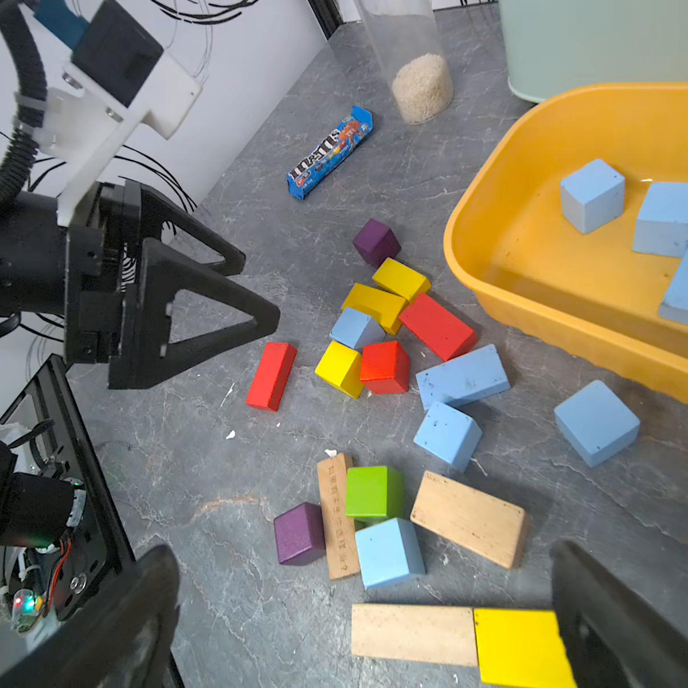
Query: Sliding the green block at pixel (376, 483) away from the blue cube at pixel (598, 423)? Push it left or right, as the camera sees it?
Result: left
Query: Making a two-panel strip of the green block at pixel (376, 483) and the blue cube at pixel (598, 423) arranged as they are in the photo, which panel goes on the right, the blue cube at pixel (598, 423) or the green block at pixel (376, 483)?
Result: the blue cube
